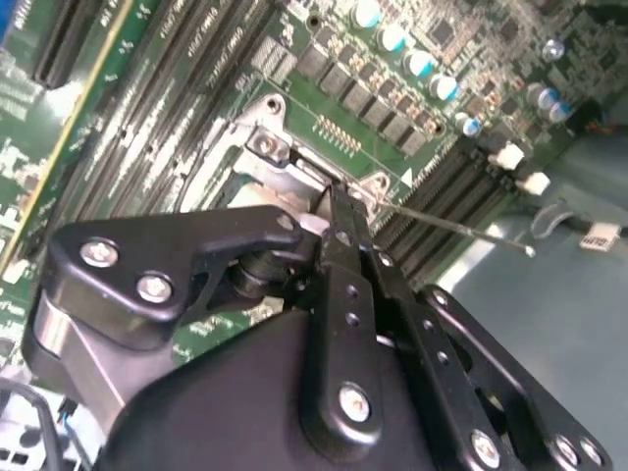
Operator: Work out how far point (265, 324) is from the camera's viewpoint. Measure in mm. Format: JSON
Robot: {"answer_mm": 83}
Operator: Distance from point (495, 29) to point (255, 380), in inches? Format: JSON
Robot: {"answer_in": 6.0}
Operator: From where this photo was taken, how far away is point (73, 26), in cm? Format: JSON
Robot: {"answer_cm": 12.2}
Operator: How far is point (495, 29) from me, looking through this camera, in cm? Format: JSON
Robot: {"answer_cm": 14.8}
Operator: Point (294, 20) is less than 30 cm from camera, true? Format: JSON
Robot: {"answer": true}
